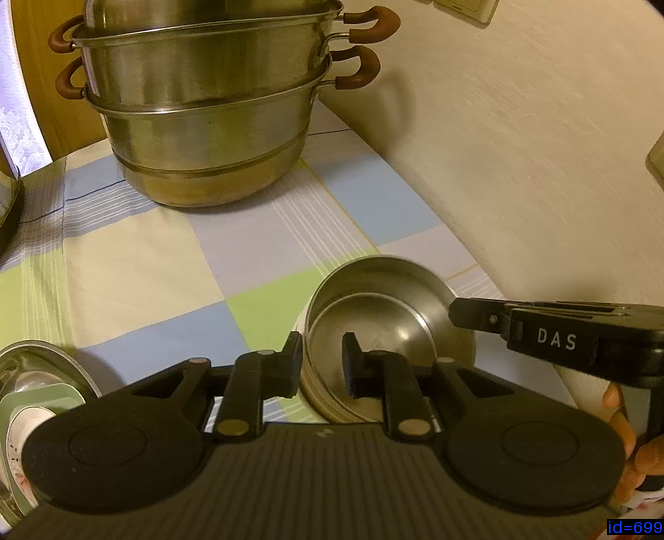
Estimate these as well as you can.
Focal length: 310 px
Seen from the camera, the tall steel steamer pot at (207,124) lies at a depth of 23cm.
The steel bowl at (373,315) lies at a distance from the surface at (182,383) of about 16cm.
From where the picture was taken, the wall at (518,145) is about 27cm away.
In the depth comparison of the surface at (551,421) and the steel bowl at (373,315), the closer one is the surface at (551,421).
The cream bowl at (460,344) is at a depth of 19cm.
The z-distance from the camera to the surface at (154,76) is 18cm.
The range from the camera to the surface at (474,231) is 36cm.
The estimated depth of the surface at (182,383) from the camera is 8cm.
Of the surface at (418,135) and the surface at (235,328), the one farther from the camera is the surface at (418,135).
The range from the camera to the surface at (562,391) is 28cm.
